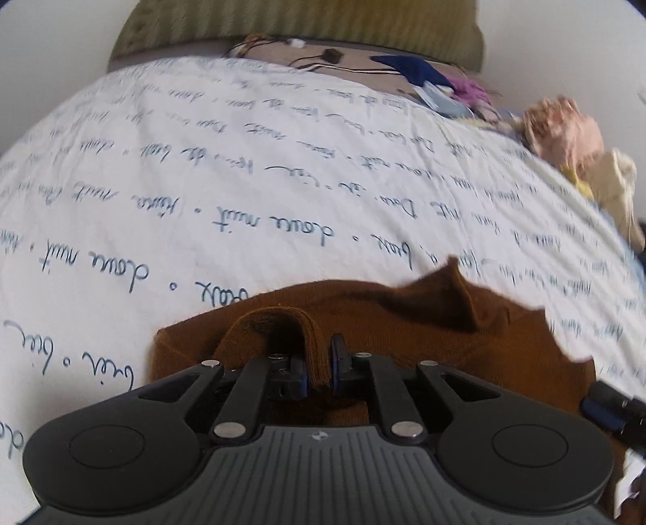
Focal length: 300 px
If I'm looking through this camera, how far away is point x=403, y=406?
2.6 inches
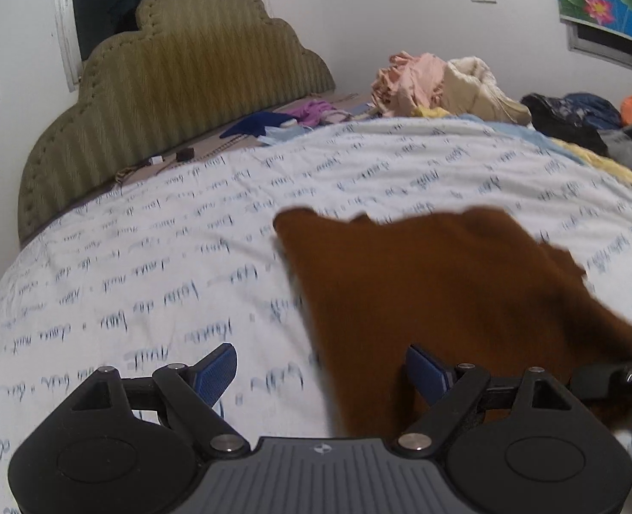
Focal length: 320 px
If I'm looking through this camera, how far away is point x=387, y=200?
15.7 inches
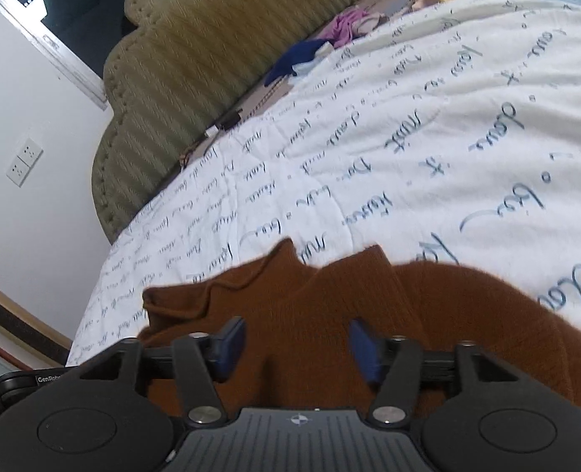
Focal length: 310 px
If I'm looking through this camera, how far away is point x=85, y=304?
41.6 inches
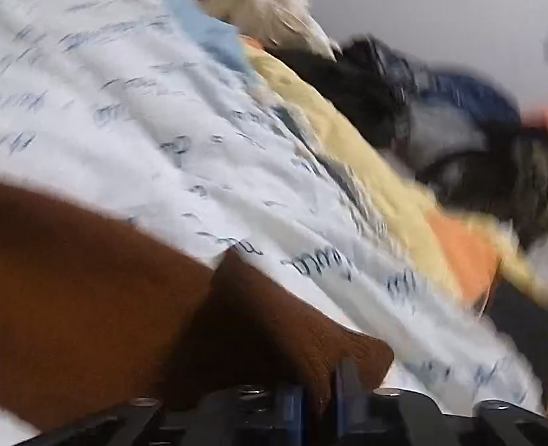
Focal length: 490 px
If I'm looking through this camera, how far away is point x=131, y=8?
19.2 inches
